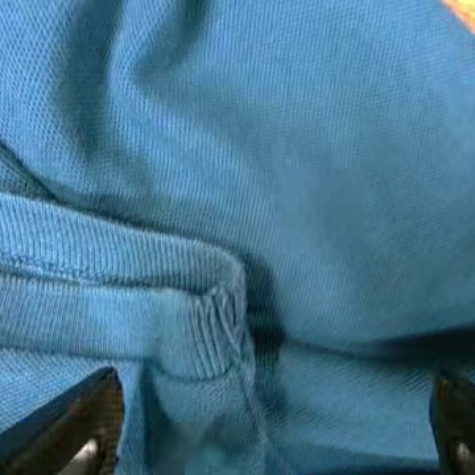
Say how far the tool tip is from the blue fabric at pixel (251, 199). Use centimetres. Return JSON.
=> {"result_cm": 5.0}
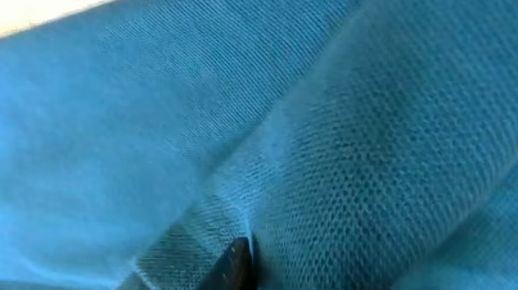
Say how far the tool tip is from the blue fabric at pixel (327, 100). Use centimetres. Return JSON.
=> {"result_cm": 3.7}
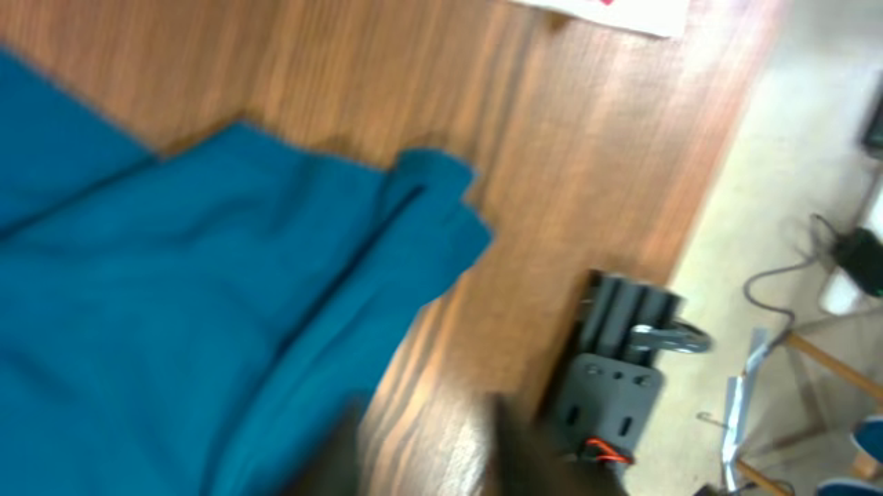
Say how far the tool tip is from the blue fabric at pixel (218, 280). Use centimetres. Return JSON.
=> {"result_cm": 23.2}
